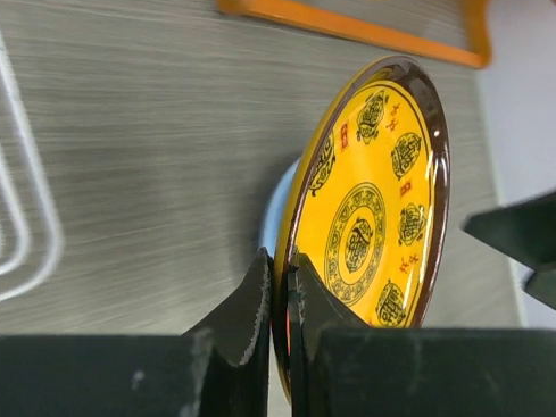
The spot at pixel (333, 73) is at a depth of 0.466 meters.
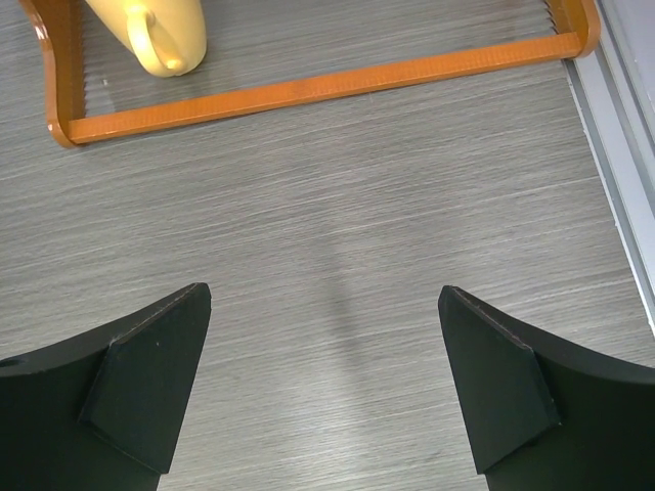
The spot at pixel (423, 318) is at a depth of 0.325 meters.
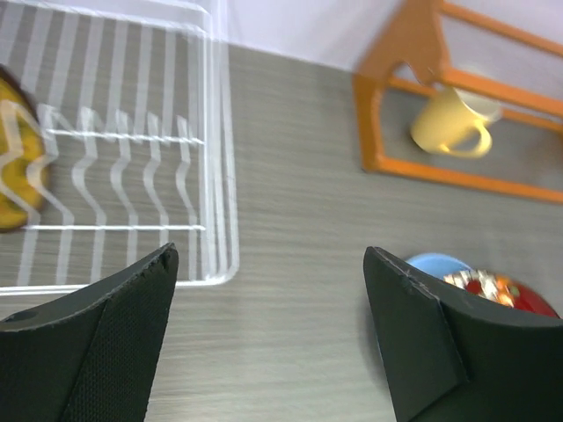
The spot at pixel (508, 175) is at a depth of 0.589 meters.
